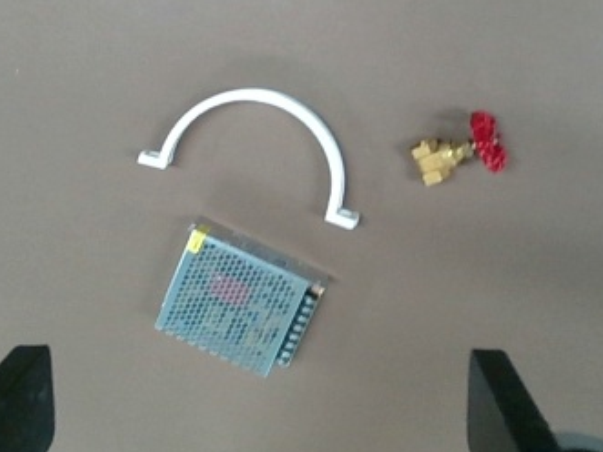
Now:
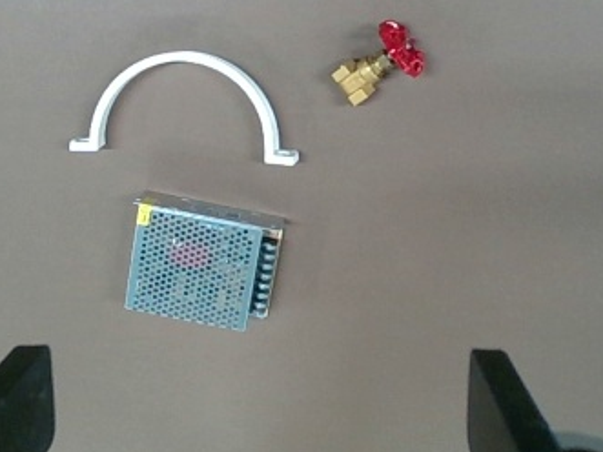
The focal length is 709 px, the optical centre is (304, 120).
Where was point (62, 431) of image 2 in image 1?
[63, 433]
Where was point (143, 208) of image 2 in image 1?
[196, 235]
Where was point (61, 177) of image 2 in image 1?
[121, 185]
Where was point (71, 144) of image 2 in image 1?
[140, 156]
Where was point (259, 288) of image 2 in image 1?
[289, 338]
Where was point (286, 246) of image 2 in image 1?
[325, 304]
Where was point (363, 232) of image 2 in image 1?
[404, 308]
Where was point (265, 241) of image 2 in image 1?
[306, 294]
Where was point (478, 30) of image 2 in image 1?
[566, 139]
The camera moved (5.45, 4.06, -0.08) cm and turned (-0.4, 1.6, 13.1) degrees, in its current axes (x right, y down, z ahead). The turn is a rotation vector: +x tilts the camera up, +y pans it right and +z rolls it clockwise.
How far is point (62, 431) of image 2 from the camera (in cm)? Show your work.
Same point in image 1: (63, 433)
Lens distortion: small
Corrected for the turn = (63, 433) rotated by (0.4, -1.6, -13.1) degrees = (119, 479)
Parallax in x = 119 - 62 = 57 px
Pixels from centre = 119 - 304 = -185 px
Depth = (focal length * move right - pixels from centre * move ahead) / parallax = (709 * 5.45 - (-185) * (-0.08)) / 57 = (3864.05 - 14.8) / 57 = 3849.25 / 57 = 67.5 cm
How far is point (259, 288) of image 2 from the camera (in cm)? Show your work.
Same point in image 1: (289, 338)
Lens distortion: small
Corrected for the turn = (289, 338) rotated by (0.4, -1.6, -13.1) degrees = (319, 333)
Parallax in x = 319 - 259 = 60 px
Pixels from centre = 319 - 304 = 15 px
Depth = (focal length * move right - pixels from centre * move ahead) / parallax = (709 * 5.45 - 15 * (-0.08)) / 60 = (3864.05 - (-1.2)) / 60 = 3865.25 / 60 = 64.4 cm
